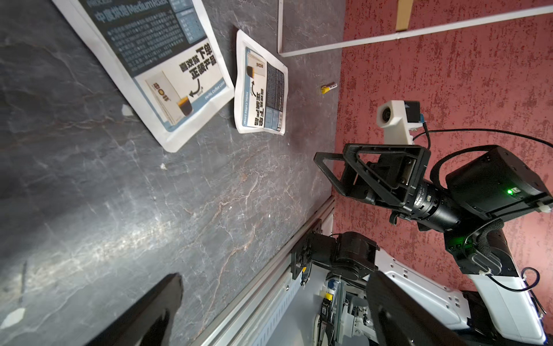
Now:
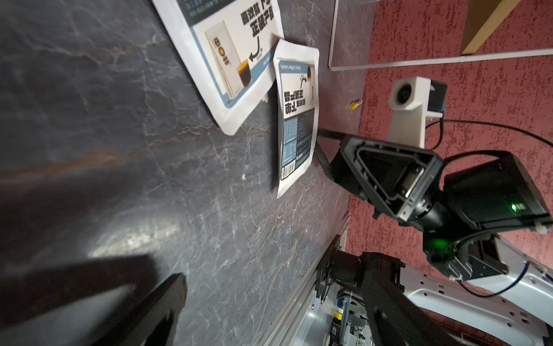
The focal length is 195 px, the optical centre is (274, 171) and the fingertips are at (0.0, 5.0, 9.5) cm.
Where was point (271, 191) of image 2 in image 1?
[207, 179]
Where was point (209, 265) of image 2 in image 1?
[127, 250]
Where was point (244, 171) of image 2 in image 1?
[162, 161]
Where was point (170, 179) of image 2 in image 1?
[57, 171]
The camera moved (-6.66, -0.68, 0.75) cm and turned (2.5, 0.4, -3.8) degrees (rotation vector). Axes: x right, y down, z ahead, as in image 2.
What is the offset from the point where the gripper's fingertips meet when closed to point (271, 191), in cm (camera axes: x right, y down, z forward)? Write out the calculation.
Same point in image 1: (207, 179)
Lens distortion: small
With the camera's turn undone = (207, 179) rotated by (-2.5, -0.4, 3.8) degrees = (205, 183)
Disparity in x = 205 - 271 = -66 px
Pixels from centre = 205 - 274 = -69 px
Depth = (focal length * move right - pixels from centre * move ahead) / disparity = (195 * (-6.66) - (-69) * 0.75) / (-66) = (-1298.7 - (-51.75)) / (-66) = -1246.95 / (-66) = 18.9 cm
Right of the camera = (x - centre x) * depth / focal length = (271 - 274) * 18.9 / 195 = -0.3 cm
Down from the camera = (y - centre y) * depth / focal length = (191 - 171) * 18.9 / 195 = 1.9 cm
Offset = (right, down, depth) - fingertips = (-0.3, 1.9, 18.9) - (0.0, 5.0, 9.5) = (-0.3, -3.1, 9.4) cm
Is that point where the fingertips would close? no
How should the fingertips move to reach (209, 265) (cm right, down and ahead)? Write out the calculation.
Same point in image 1: (127, 250)
Lens distortion: small
With the camera's turn undone = (127, 250) rotated by (-2.5, -0.4, 3.8) degrees = (117, 250)
Disparity in x = 117 - 209 = -92 px
Pixels from centre = 117 - 274 = -157 px
Depth = (focal length * move right - pixels from centre * move ahead) / disparity = (195 * (-6.66) - (-157) * 0.75) / (-92) = (-1298.7 - (-117.75)) / (-92) = -1180.95 / (-92) = 12.8 cm
Right of the camera: about -4.3 cm
Down from the camera: about 5.8 cm
Offset = (right, down, depth) - fingertips = (-4.3, 5.8, 12.8) - (0.0, 5.0, 9.5) = (-4.3, 0.8, 3.3) cm
Is that point where the fingertips would close? no
